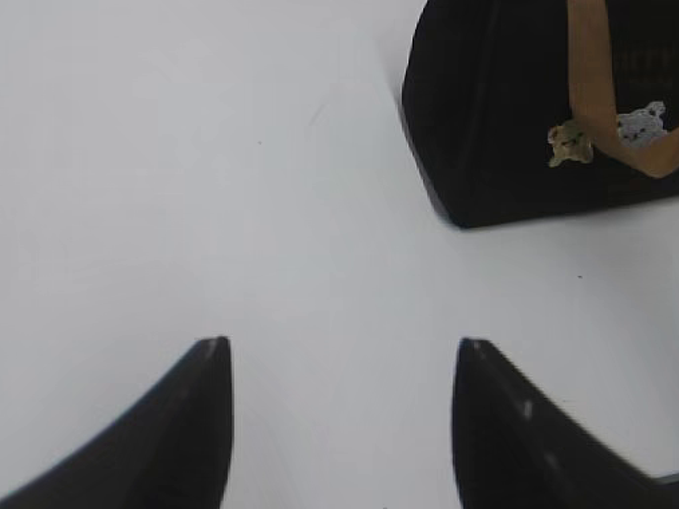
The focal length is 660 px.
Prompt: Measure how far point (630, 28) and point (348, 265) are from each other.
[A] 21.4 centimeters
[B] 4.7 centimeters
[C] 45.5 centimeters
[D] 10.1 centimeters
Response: [A]

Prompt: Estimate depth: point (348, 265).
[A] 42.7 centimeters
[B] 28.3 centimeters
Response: [A]

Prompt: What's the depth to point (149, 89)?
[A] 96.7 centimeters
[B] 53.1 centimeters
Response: [B]

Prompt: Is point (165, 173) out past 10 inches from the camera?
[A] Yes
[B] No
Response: [A]

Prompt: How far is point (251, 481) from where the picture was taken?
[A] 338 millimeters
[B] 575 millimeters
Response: [A]

